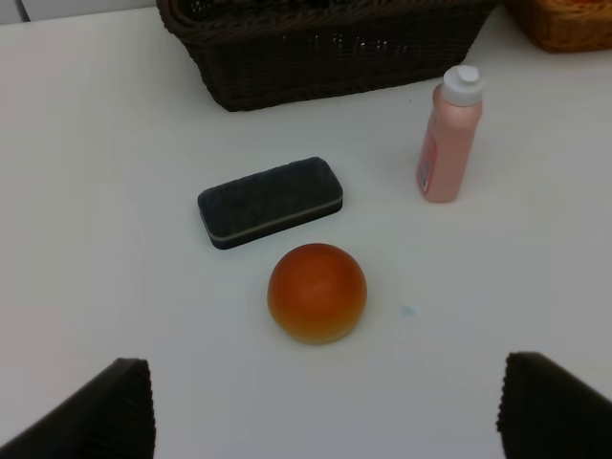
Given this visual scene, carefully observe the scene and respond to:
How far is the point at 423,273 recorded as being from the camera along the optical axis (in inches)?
17.35

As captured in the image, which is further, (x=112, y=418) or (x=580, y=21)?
(x=580, y=21)

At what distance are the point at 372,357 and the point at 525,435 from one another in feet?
0.952

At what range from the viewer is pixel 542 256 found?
454 millimetres

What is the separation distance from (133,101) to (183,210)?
14.6 cm

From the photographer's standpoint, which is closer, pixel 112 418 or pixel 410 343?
pixel 112 418

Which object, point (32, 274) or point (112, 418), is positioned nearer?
point (112, 418)

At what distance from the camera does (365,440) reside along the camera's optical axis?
14.30 inches

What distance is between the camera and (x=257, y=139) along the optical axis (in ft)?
1.721

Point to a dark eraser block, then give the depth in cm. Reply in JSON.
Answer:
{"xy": [270, 201], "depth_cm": 45.8}

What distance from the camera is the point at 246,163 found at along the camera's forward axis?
0.506 meters

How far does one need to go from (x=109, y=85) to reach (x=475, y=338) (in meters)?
0.408

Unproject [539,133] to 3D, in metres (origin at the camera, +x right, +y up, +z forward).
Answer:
(0.211, 0.091, 0.540)

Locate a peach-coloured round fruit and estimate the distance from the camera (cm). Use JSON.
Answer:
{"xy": [317, 292], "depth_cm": 37.7}

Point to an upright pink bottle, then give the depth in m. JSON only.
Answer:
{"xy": [449, 134], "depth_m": 0.418}

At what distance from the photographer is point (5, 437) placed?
1.174 feet

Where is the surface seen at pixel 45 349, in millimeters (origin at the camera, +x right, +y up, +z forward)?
(-179, -79, 394)

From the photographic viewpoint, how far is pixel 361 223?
0.469m

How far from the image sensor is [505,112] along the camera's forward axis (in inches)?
21.90

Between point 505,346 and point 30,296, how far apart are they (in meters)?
0.337
